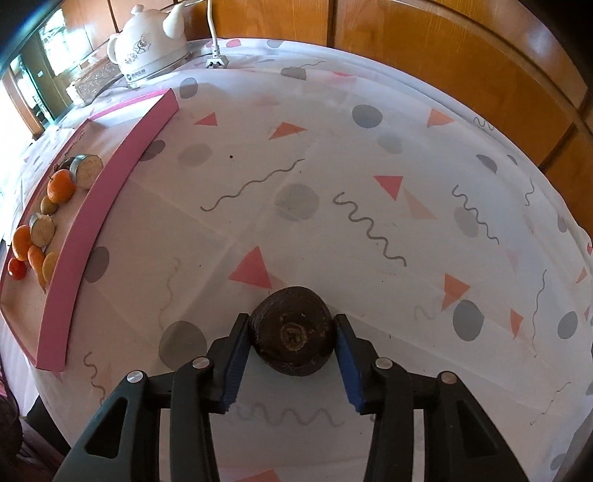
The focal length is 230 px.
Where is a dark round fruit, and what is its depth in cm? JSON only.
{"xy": [291, 325], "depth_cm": 10.2}
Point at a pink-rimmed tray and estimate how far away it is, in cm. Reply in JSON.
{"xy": [120, 132], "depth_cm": 19.2}
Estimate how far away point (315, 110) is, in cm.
19.2
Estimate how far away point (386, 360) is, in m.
0.075
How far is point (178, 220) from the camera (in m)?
0.146
